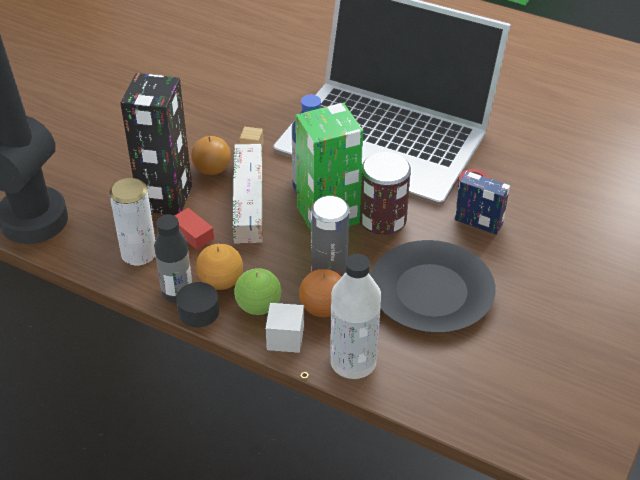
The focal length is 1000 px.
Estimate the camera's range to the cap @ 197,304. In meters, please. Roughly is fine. 1.4 m
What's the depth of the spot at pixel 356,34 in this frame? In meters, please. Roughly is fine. 1.7 m
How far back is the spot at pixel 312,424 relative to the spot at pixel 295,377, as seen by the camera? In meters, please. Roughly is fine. 1.0 m
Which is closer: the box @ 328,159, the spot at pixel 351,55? The box @ 328,159
